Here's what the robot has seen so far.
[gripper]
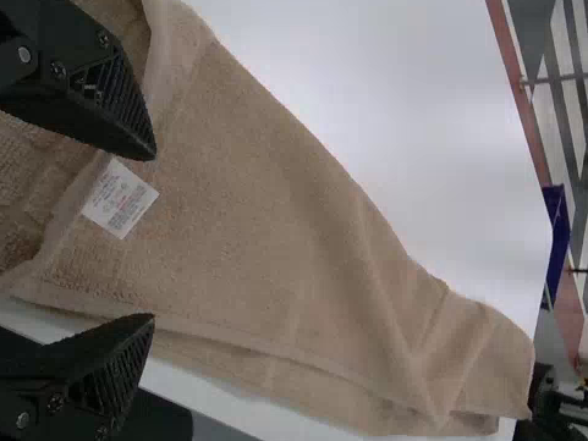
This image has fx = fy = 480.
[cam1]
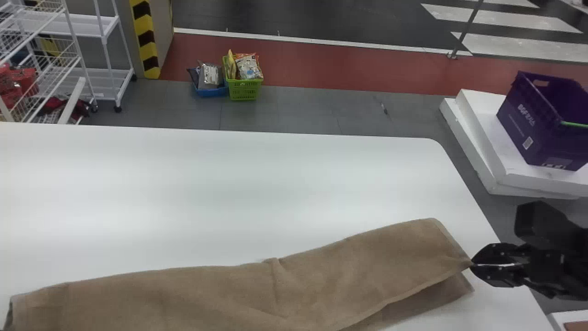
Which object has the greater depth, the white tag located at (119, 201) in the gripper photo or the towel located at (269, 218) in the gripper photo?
Probably the towel.
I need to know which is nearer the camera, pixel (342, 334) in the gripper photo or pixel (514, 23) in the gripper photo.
I'd say pixel (342, 334) in the gripper photo.
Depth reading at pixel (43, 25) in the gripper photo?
About 12.8 cm from the camera.
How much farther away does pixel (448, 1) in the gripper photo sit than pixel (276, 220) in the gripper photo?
by 20.9 cm
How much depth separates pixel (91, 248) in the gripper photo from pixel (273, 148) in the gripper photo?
Roughly 9.3 cm farther from the camera.
